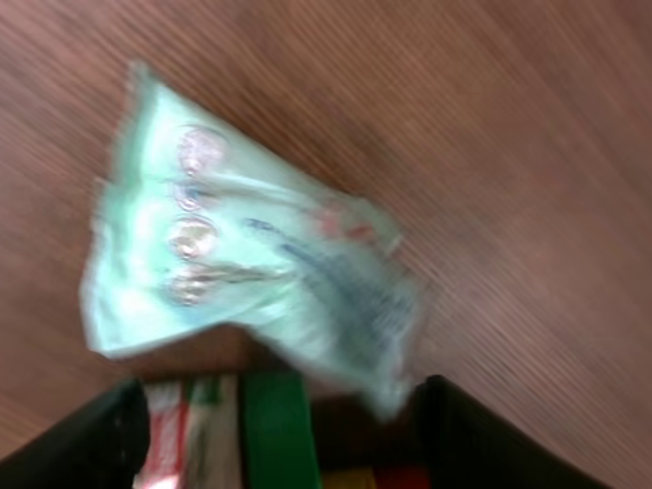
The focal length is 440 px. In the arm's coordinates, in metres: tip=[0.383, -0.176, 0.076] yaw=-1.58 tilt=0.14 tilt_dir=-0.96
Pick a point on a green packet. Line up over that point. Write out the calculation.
Green packet: at (238, 245)
Going straight down, the gripper lands at: (260, 259)
Gap right in the image ≈ -0.008 m
Gap up in the image ≈ 0.006 m
Image right, in the arm's axes = (cos(yaw), sin(yaw)) = (cos(-1.58), sin(-1.58)) = (-0.009, -1.000)
Image up, in the arm's axes = (-sin(yaw), cos(yaw)) = (1.000, -0.009)
Move = gap right × image right + gap up × image up = -0.008 × (-0.009, -1.000) + 0.006 × (1.000, -0.009) = (0.006, 0.008) m
Target = tip + move = (0.383, -0.176) + (0.006, 0.008) = (0.389, -0.168) m
Length of the move = √(0.006² + 0.008²) = 0.010 m
Lined up already (within 0.02 m)? 0.010 < 0.02, so yes
